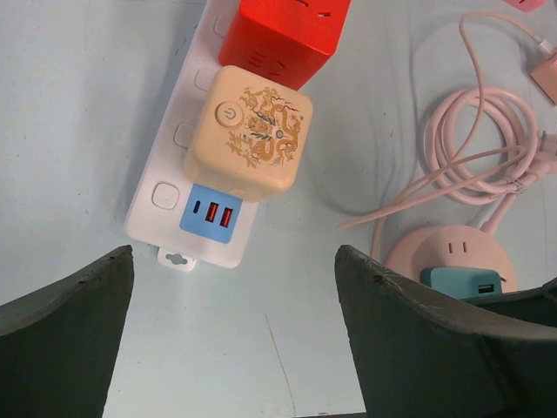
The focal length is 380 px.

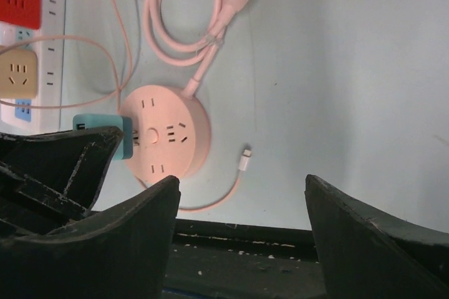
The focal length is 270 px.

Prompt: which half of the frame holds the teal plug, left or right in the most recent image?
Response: Left.

